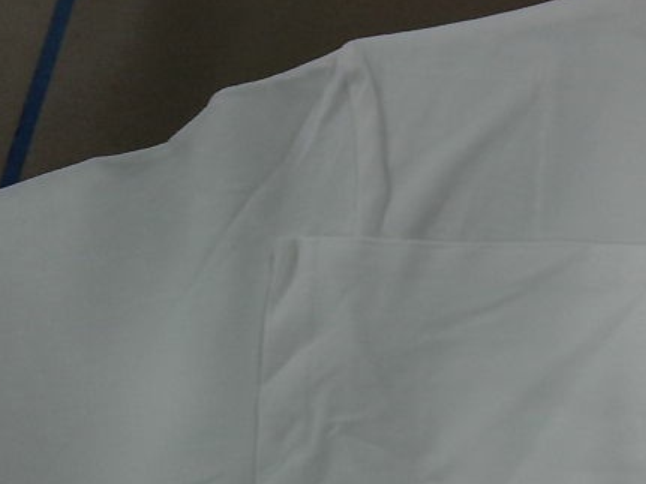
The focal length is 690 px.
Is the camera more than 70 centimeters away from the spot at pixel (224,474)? nope
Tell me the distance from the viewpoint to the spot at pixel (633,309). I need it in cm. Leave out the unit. 27
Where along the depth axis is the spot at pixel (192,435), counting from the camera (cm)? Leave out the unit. 29
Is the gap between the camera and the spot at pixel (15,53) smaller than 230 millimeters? nope
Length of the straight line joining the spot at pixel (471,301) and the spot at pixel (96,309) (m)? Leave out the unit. 0.17
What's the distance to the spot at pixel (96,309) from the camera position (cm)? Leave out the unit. 32
